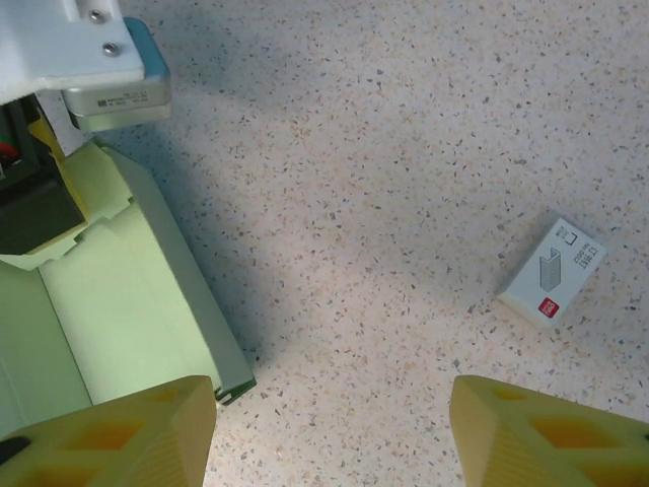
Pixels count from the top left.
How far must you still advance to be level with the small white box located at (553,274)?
roughly 11.6 cm
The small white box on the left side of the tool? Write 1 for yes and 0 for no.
0
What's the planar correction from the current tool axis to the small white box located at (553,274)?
12.0 cm to the right, 3.4 cm down
